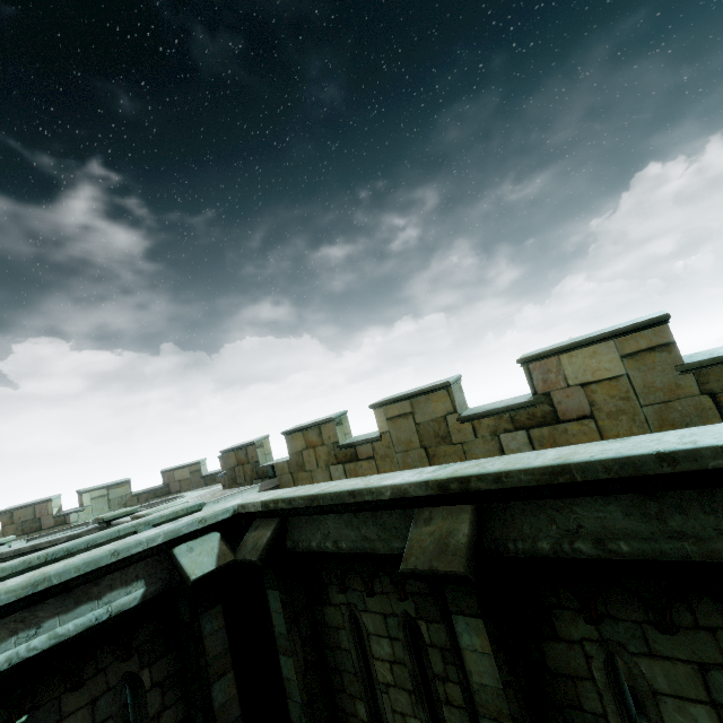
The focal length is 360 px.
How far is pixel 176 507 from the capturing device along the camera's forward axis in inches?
350

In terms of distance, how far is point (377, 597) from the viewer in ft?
15.9

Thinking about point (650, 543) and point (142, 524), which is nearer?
point (650, 543)

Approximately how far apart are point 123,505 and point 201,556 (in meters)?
17.1

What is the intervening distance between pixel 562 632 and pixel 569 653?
7.4 inches

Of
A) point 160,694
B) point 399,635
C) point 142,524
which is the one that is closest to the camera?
point 399,635

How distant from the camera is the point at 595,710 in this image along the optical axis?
3289 mm

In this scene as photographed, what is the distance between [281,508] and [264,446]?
299 inches

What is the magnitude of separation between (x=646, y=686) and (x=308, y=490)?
162 inches

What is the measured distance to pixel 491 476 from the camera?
136 inches

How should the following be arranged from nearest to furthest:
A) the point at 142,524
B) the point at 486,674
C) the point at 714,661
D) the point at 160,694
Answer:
the point at 714,661, the point at 486,674, the point at 160,694, the point at 142,524

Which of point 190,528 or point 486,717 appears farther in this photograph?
point 190,528

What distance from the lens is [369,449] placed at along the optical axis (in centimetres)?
933

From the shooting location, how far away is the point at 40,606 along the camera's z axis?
4.32 m

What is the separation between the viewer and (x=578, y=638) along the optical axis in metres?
3.35

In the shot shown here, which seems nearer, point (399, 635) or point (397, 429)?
point (399, 635)

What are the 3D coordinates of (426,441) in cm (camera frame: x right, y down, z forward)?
(149, 182, 828)

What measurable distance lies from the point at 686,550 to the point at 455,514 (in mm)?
1761

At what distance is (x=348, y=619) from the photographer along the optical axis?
17.0 feet

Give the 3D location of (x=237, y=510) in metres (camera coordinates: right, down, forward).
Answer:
(-2.14, 2.57, 6.27)

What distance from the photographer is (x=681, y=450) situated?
260cm

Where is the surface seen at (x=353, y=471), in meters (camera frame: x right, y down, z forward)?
(-0.23, 2.96, 9.71)

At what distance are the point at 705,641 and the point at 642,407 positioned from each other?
3783 mm
